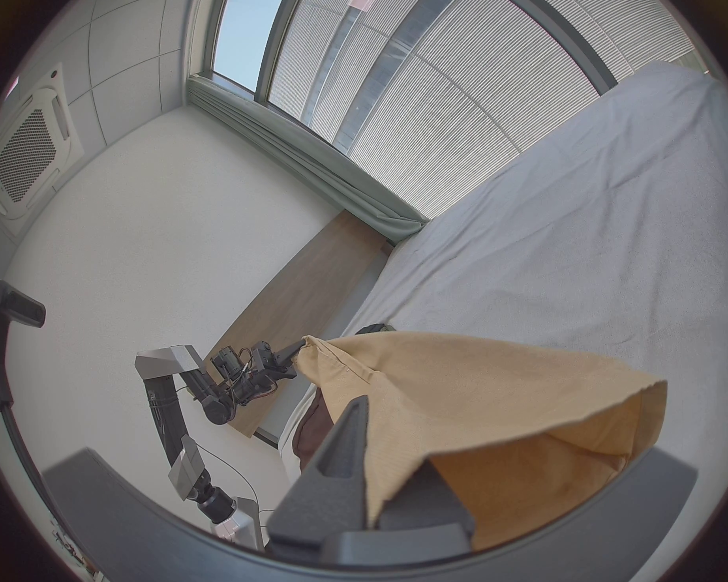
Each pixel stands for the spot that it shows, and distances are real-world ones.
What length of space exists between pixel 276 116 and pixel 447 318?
1.606 metres

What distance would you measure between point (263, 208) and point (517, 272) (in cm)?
139.6

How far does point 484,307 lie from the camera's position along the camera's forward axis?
37.1 centimetres

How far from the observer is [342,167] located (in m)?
1.173

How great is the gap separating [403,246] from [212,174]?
141.7 cm

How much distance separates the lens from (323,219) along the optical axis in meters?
1.383

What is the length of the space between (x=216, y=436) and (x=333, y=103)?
193.4 cm

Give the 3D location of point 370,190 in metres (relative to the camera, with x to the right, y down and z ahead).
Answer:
(0.040, -0.640, 1.226)

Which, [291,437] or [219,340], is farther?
[219,340]

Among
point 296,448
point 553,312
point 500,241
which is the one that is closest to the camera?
point 553,312

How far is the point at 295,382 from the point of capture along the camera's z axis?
94.2cm

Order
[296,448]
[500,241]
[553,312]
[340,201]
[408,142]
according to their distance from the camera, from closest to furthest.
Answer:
[553,312], [500,241], [296,448], [408,142], [340,201]

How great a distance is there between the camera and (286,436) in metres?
0.733

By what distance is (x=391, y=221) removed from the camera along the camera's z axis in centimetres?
128.0

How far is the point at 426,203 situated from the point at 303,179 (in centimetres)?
90.8

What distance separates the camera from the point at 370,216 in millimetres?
1311

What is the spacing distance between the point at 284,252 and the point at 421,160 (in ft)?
3.243

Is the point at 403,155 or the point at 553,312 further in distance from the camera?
the point at 403,155

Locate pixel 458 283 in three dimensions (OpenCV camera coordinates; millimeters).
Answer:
(247, -19, 504)

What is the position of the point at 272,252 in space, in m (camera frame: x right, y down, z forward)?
(-0.549, -0.228, 1.153)

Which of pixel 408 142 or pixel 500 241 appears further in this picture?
pixel 408 142

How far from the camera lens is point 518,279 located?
33.0 centimetres

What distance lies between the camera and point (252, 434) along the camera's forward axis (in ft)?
2.494
